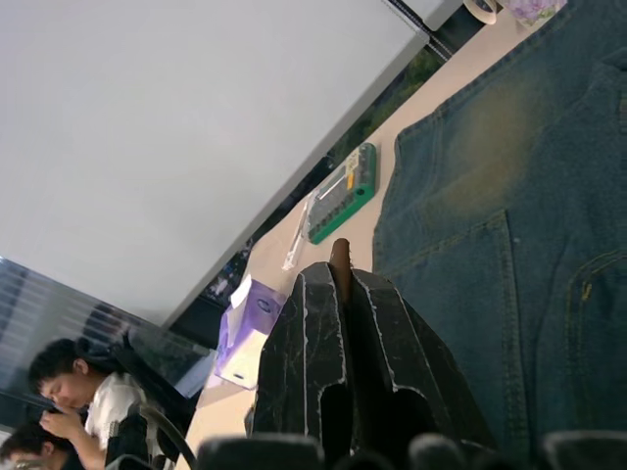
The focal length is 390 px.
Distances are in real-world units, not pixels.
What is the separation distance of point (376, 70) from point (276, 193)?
1.324 feet

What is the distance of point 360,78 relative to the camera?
744mm

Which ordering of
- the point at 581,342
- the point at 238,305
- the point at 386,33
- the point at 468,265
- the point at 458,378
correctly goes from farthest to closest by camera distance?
the point at 386,33 > the point at 238,305 > the point at 468,265 > the point at 581,342 > the point at 458,378

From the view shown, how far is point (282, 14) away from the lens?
0.69 m

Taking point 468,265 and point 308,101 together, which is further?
point 308,101

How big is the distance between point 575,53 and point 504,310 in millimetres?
228

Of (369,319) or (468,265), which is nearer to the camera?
(369,319)

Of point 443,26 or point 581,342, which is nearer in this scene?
point 581,342

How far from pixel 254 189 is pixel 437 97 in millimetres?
599

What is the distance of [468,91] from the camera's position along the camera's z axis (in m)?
0.43

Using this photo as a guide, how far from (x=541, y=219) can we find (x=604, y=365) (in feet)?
0.35

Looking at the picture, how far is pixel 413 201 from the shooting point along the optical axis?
1.368ft

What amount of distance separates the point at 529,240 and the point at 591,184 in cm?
5.1

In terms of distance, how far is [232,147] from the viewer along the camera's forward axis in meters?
0.92

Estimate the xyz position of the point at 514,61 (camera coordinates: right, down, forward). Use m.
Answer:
(0.201, -0.180, 0.383)

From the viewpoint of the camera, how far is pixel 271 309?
0.55 metres

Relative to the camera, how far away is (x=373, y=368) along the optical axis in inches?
2.52

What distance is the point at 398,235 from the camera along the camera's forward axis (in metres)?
0.41

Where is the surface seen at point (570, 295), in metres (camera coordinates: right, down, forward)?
(0.148, 0.032, 0.222)

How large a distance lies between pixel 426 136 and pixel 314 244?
24.0 centimetres

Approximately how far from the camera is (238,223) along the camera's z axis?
1116 mm

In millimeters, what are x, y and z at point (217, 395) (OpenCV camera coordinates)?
(-167, 267, 664)

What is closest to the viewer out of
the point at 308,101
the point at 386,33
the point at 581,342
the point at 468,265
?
the point at 581,342
